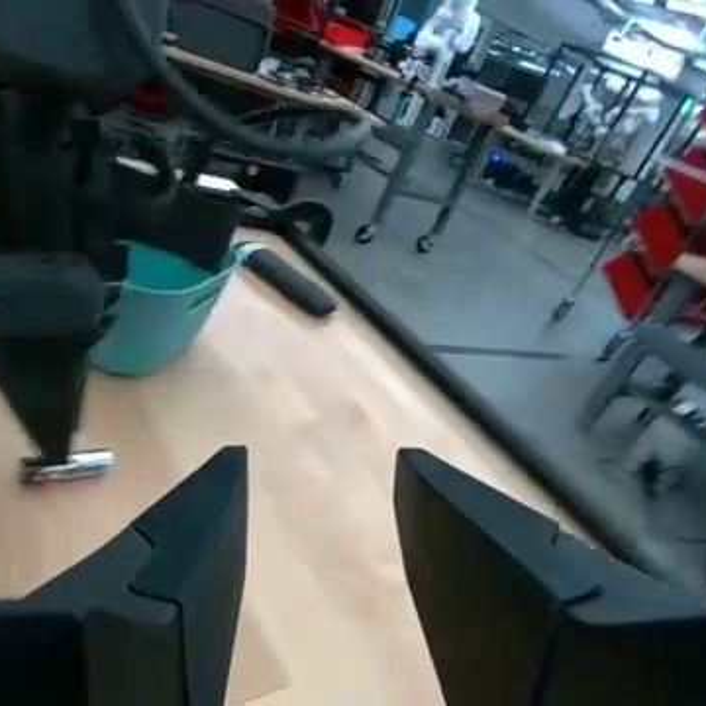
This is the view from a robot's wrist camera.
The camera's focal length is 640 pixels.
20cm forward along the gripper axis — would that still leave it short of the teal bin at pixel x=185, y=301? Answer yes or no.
Yes
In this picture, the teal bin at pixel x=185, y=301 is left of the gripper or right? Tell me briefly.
Left, I think.
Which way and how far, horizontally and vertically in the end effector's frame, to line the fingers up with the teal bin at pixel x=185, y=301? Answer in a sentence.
Shift 6.5cm left and 5.8cm down.
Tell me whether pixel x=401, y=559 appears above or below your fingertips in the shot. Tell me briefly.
Pixel x=401, y=559 appears below the fingertips in the shot.
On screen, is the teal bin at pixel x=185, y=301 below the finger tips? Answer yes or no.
No.
